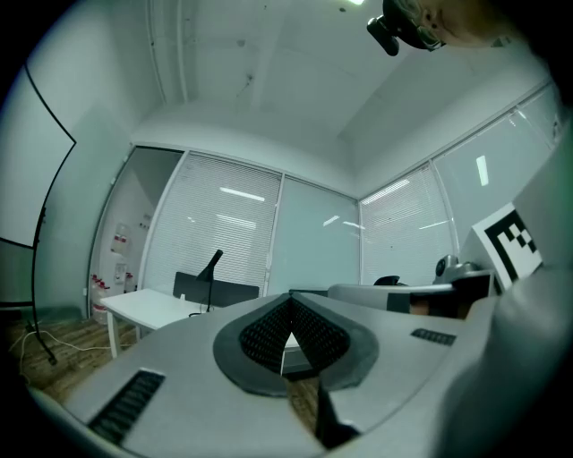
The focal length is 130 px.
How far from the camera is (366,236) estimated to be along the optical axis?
1.737 m

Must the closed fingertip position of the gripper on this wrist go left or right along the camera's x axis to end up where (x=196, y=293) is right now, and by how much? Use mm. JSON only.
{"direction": "left", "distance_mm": 827}

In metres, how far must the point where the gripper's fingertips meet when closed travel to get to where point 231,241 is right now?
1.285

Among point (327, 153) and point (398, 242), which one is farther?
point (327, 153)

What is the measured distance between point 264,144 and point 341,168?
4.200 ft

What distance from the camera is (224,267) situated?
3.876 feet

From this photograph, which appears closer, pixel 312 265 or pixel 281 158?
pixel 312 265

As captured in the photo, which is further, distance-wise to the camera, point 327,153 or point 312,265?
point 327,153

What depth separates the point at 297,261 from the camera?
4.708 feet

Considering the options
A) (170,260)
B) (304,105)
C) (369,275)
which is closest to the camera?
(170,260)

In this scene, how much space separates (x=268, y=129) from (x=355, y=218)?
1884 mm

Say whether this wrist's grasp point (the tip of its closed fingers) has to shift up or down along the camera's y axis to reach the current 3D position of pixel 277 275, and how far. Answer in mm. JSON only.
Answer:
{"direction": "down", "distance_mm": 432}

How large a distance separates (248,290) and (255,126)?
2144 mm

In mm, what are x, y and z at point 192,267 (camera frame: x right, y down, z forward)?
(-889, 369, 1074)

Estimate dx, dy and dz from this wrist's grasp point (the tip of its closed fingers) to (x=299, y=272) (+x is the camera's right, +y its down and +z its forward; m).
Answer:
(0.116, 0.424, 1.301)

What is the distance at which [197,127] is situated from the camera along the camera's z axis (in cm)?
136.9

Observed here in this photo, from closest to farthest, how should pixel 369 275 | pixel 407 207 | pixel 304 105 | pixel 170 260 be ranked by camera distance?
pixel 170 260
pixel 407 207
pixel 369 275
pixel 304 105

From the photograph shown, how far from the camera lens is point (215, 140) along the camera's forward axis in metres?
1.421

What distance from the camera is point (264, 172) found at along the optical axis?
1.585 meters

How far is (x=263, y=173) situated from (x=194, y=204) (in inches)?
34.12

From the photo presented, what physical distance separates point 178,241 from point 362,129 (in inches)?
127.80

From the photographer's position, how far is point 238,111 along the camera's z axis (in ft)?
5.431

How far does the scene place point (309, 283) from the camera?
1416 mm

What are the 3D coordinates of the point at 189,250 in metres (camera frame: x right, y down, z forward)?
(-0.930, 0.214, 1.102)

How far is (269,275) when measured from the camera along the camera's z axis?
4.267ft

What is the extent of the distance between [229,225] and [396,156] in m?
2.182

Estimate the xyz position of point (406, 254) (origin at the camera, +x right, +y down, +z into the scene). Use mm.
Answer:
(1238, 276, 1140)
